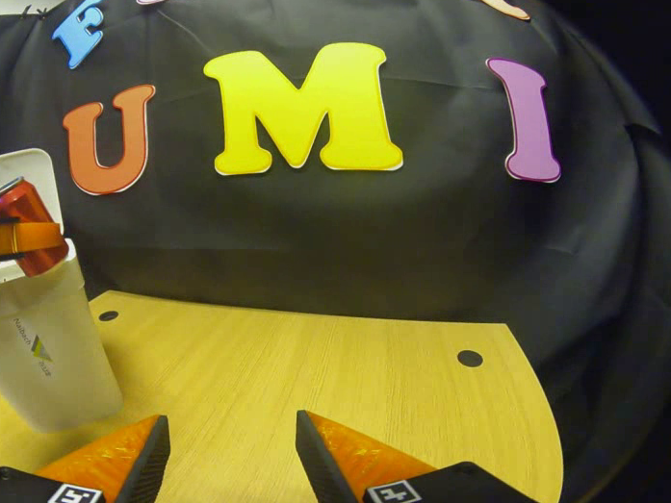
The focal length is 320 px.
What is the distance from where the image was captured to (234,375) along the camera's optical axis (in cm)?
46.1

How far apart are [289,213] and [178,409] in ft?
1.453

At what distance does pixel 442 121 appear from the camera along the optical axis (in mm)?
522

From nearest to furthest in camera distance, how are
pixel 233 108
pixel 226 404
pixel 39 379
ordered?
1. pixel 39 379
2. pixel 226 404
3. pixel 233 108

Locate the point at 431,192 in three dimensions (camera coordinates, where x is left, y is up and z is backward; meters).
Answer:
(-0.191, 0.126, -0.564)

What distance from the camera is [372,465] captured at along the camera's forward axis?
0.299 feet

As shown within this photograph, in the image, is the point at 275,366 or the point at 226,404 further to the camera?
the point at 275,366

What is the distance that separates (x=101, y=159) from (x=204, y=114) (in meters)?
0.300

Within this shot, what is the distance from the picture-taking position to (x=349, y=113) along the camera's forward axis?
52.0 cm

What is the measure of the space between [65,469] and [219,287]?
639 mm

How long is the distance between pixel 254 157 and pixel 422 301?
0.480 m

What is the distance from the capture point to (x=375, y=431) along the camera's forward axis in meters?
0.372

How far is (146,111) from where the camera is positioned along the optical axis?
525 mm

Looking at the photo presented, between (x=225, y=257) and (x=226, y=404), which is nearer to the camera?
(x=226, y=404)

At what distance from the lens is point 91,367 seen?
0.278m

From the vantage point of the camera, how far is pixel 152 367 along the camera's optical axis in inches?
17.37

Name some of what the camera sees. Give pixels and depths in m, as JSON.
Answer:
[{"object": "worktop", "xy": [290, 378], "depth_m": 0.472}]

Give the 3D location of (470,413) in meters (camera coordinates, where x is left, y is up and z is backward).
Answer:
(-0.246, -0.274, -0.404)
